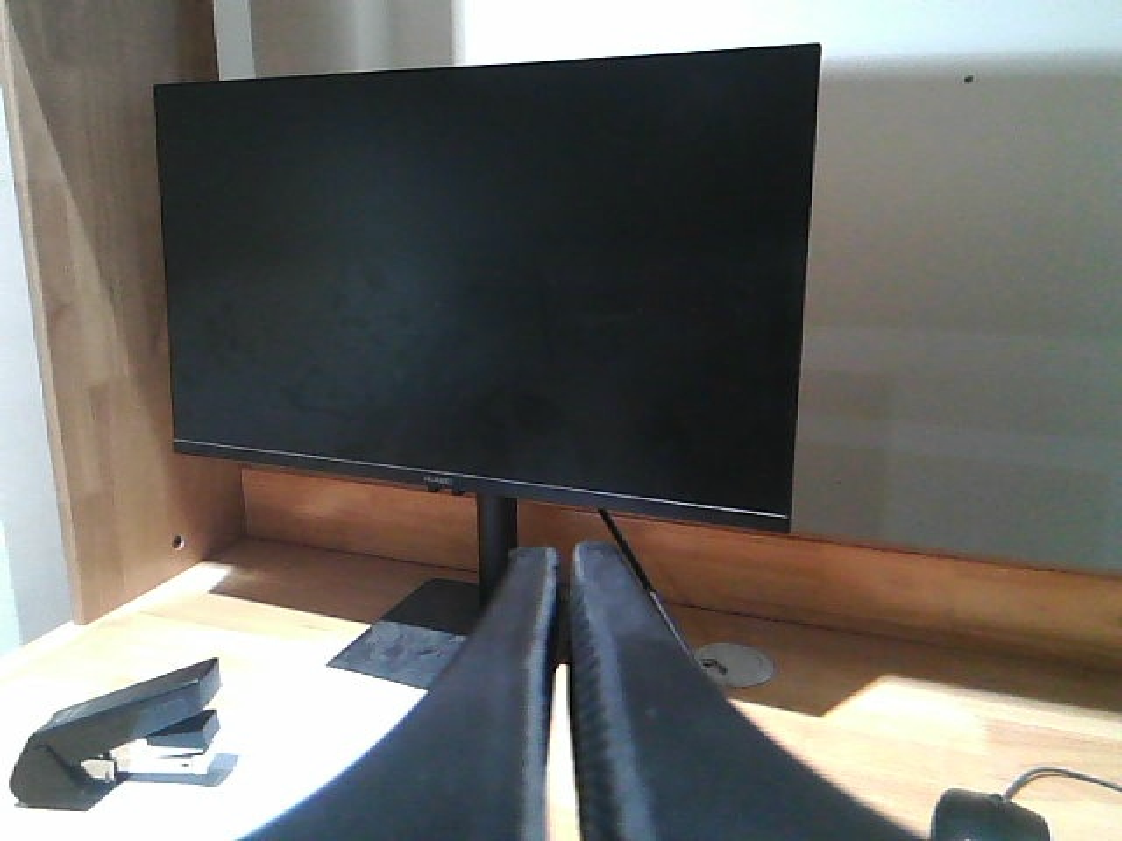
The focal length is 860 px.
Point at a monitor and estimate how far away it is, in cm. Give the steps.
Location: (491, 281)
Edge pixels: (463, 488), (487, 67)
Span in the image = sqrt((487 - 463)**2 + (488 - 67)**2) = 422 px
Real span ~ 31.1 cm
Depth = focal length * real span / span in the image = 860 * 31.1 / 422 = 63.4 cm
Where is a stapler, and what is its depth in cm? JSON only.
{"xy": [125, 733], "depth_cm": 54.0}
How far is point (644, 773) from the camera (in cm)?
6.5
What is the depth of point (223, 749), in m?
0.598
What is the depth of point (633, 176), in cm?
58.4
